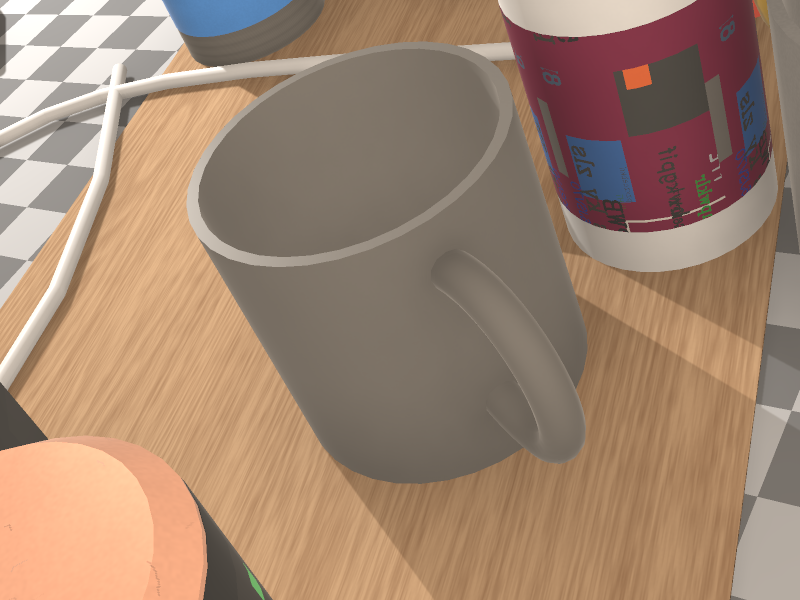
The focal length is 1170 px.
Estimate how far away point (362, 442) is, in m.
0.288
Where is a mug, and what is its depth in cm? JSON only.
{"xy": [391, 291], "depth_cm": 24.9}
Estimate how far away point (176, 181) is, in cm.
43.2
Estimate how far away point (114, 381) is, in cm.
36.2
